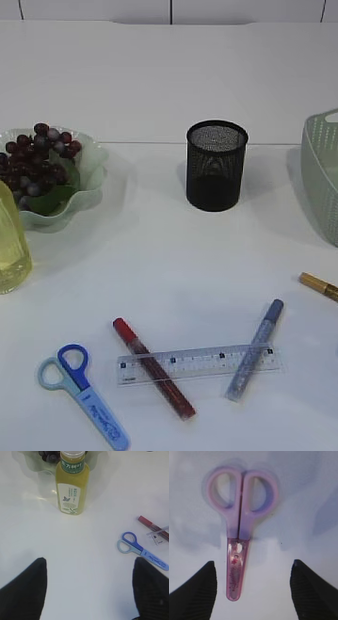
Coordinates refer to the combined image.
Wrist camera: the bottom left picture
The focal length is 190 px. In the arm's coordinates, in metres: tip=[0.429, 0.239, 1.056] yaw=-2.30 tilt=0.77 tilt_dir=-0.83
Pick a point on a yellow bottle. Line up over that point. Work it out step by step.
Yellow bottle: pixel (72, 479)
Where the gripper would land: (74, 591)
Offset right in the image ≈ -0.013 m
Offset up in the image ≈ 0.179 m
Image right, in the arm's axes = (cos(yaw), sin(yaw)) = (cos(-2.30), sin(-2.30)) = (-0.666, -0.746)
Image up, in the arm's axes = (-sin(yaw), cos(yaw)) = (0.746, -0.666)
Move = offset right · image right + offset up · image up = -0.013 · (-0.666, -0.746) + 0.179 · (0.746, -0.666) = (0.142, -0.110) m
New position = tip + move = (0.429, 0.239) + (0.142, -0.110) = (0.571, 0.129) m
Distance to move = √(0.142² + (-0.110)²) = 0.180 m
Lined up to begin with (within 0.02 m)? 0.180 ≥ 0.02, so no
